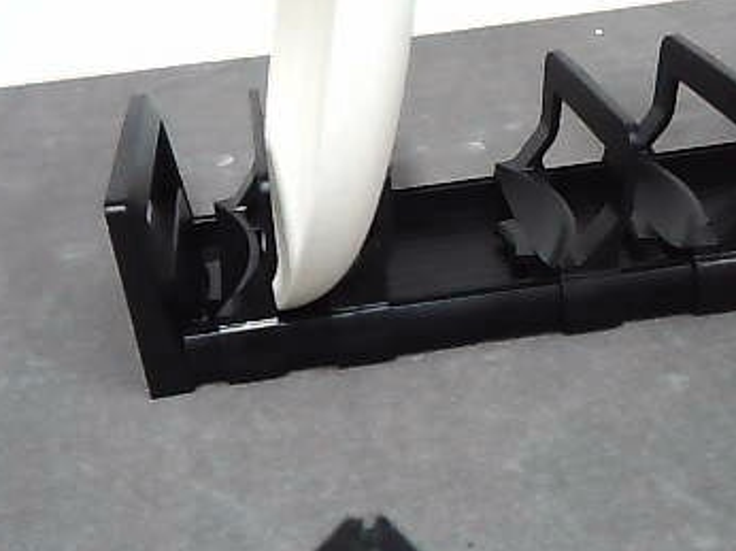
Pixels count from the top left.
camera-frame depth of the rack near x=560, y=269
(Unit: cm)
The depth is 37.8 centimeters.
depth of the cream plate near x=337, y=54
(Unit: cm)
The depth is 26.7 centimeters.
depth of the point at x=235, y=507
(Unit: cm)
The depth is 30.1 centimeters.
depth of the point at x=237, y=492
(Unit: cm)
The depth is 30.7 centimeters.
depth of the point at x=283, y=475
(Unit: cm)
The depth is 31.1 centimeters.
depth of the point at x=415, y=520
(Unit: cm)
The depth is 28.9 centimeters.
